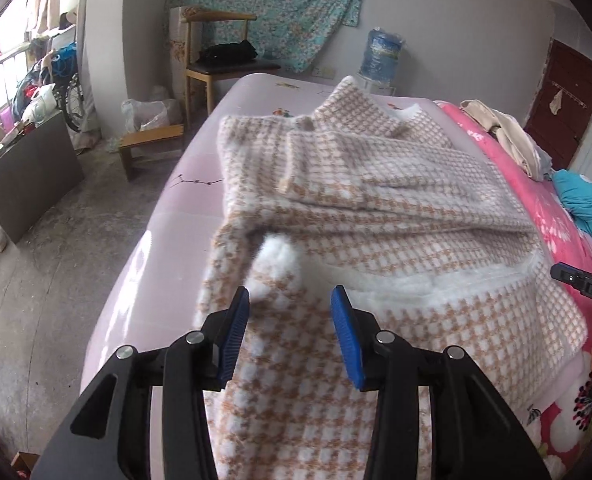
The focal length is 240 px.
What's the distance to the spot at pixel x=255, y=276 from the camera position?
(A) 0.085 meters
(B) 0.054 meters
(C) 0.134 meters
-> C
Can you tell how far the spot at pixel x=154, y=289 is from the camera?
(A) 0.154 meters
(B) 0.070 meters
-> A
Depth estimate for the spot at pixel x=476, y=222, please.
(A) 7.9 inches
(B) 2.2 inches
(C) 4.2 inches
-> A
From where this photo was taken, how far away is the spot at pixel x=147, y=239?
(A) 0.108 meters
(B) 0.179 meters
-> B
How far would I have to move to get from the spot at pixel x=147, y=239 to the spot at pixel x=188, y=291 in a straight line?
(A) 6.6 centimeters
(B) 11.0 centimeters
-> A
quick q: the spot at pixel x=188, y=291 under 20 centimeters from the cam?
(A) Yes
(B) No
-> A
